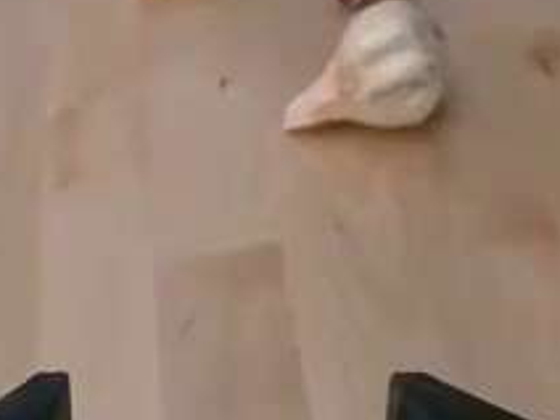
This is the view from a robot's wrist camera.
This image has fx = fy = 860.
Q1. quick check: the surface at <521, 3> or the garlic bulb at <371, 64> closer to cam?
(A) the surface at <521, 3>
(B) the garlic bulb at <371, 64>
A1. B

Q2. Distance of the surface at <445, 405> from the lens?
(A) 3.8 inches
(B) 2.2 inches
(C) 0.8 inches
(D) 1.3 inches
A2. A

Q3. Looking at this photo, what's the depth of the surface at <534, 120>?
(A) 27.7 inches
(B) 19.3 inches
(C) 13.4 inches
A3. C

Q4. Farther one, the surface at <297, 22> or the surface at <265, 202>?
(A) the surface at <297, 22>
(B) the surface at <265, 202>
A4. A

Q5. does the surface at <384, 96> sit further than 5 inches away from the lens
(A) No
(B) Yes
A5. B

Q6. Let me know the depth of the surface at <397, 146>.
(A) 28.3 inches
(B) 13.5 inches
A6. B

